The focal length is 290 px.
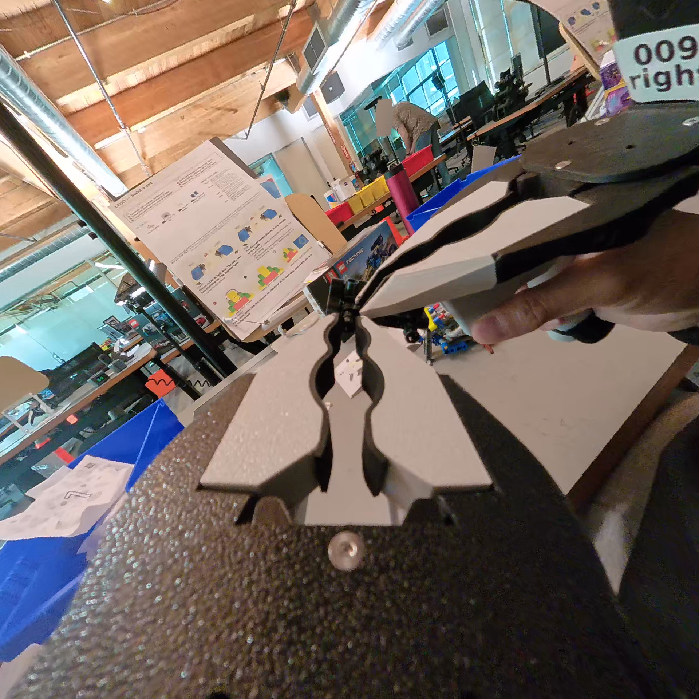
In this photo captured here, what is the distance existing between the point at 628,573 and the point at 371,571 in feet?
0.760

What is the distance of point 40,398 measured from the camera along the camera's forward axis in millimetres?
1633

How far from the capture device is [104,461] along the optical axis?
553 millimetres

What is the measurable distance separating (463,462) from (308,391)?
0.153ft

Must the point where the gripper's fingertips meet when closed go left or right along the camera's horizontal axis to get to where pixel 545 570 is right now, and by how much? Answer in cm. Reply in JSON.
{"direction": "right", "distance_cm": 3.4}

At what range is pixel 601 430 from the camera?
0.232 m

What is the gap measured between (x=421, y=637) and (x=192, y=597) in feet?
0.113

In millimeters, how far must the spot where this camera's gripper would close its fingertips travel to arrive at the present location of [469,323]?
64

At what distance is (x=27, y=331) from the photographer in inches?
196.34

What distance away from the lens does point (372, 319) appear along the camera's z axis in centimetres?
15.4

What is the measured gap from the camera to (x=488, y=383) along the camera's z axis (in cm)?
32.7

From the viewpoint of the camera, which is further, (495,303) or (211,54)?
(211,54)

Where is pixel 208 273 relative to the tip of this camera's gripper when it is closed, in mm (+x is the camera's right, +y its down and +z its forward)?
(-305, -149, 483)

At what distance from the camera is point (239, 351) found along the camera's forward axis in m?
3.235

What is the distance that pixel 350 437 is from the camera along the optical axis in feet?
1.221

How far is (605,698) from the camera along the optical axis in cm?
3.7

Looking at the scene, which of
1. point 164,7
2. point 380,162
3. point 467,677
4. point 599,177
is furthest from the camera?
point 164,7

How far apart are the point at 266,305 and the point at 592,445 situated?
22.80 inches

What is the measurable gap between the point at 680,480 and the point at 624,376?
0.340 ft

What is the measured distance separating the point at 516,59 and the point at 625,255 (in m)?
6.075

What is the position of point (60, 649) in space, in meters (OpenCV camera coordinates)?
(-0.042, 0.044, 0.043)

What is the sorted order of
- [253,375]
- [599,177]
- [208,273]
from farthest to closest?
[208,273]
[599,177]
[253,375]

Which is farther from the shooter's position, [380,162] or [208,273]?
[380,162]

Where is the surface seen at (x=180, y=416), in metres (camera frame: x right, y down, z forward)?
(-0.436, 0.172, 0.757)

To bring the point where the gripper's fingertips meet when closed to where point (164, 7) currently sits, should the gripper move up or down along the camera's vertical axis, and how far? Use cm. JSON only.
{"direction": "up", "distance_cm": 376.8}

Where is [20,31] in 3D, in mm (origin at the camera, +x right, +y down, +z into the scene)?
(-3004, -2907, 2678)

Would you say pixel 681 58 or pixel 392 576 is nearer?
pixel 392 576
